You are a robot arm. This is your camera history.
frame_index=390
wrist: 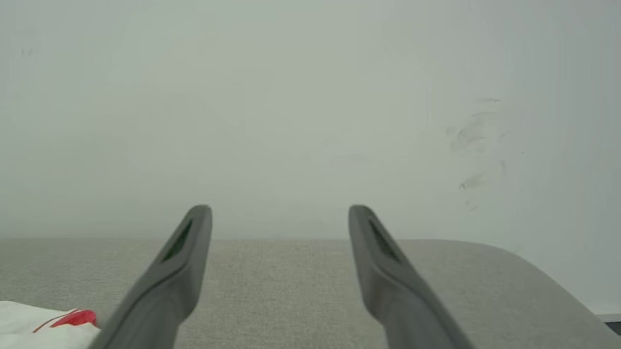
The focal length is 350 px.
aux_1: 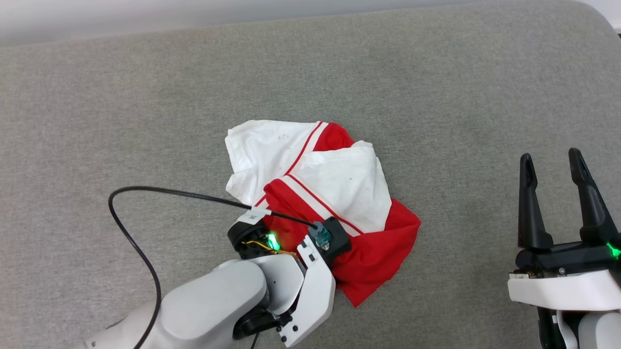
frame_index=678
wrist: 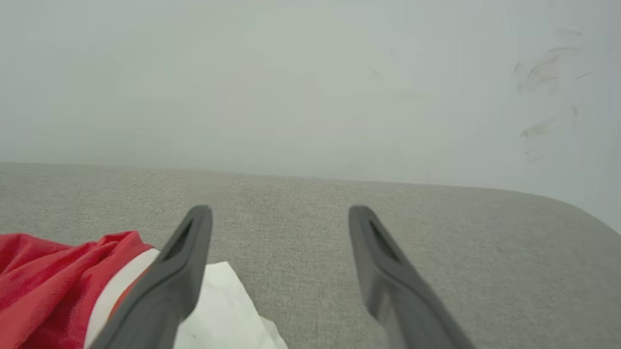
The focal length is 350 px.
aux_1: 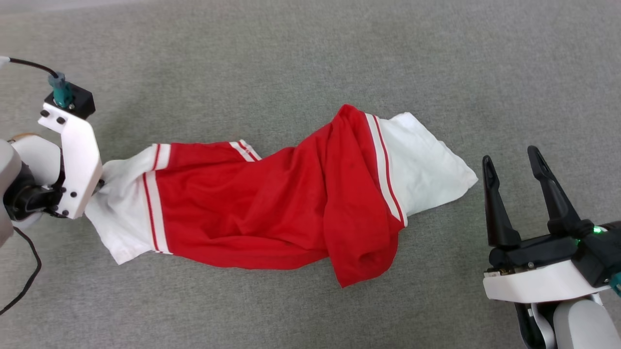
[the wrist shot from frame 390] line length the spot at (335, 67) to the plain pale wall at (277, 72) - 9.4 cm
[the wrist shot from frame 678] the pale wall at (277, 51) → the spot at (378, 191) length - 27.5 cm
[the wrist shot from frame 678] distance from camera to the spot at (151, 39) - 52.6 cm
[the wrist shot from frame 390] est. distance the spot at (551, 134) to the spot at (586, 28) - 17.3 cm
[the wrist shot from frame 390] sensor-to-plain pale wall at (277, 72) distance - 56.8 cm
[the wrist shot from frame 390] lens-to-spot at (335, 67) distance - 57.4 cm
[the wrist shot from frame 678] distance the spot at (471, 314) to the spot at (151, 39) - 55.2 cm
